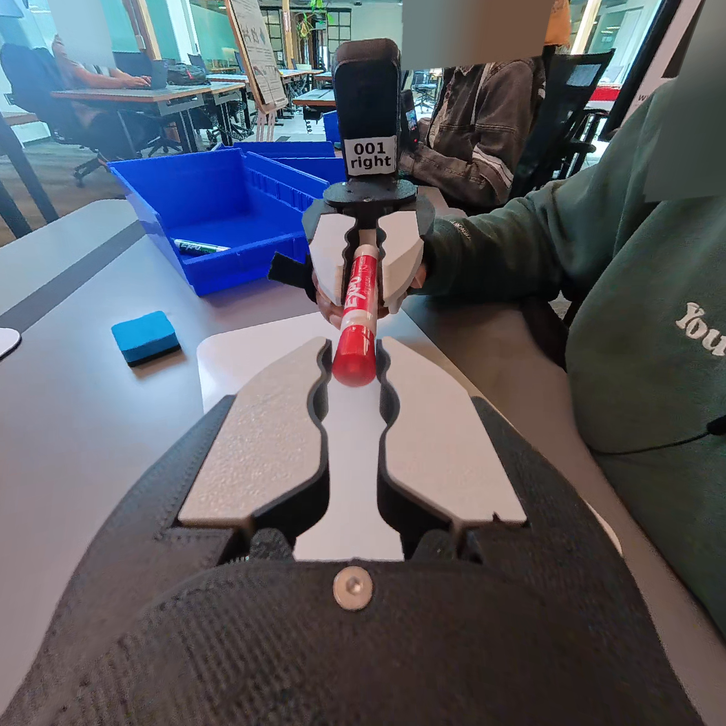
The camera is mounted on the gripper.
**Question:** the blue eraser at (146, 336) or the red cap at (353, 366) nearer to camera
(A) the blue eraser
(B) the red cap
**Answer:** (B)

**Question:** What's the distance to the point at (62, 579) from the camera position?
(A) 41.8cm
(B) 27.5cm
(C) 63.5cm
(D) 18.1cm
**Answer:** (D)

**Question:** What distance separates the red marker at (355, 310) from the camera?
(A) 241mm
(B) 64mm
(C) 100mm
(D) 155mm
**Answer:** (D)

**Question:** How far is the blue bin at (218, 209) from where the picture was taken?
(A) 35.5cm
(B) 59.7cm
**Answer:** (B)

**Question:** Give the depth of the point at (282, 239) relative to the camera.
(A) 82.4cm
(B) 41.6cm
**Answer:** (B)

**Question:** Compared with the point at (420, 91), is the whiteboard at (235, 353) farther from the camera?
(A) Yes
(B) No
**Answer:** (B)

